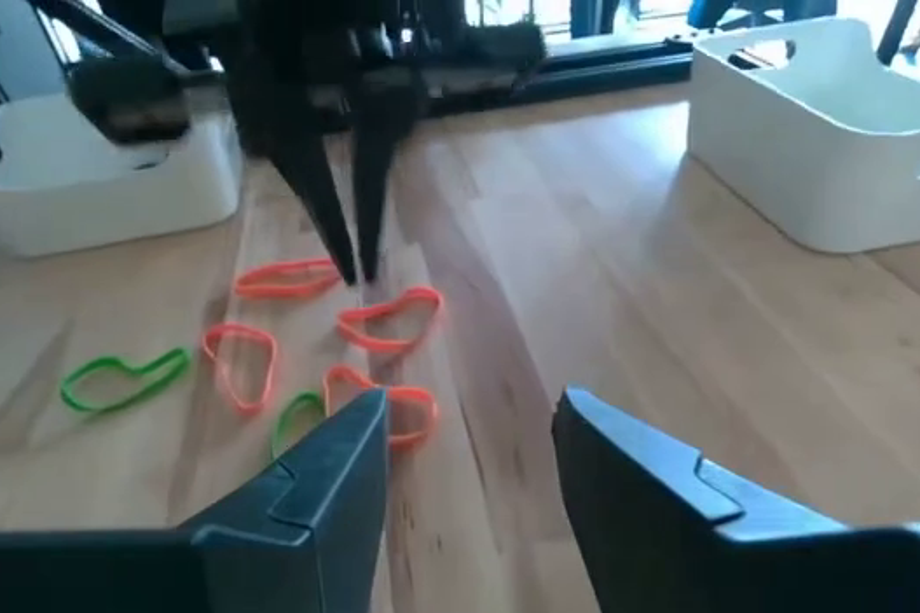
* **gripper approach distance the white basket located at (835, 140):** 22.4 centimeters.
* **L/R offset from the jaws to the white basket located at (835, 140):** 21.3 centimeters right.
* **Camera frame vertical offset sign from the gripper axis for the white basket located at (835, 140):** Up.
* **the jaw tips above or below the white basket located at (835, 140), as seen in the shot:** Below.
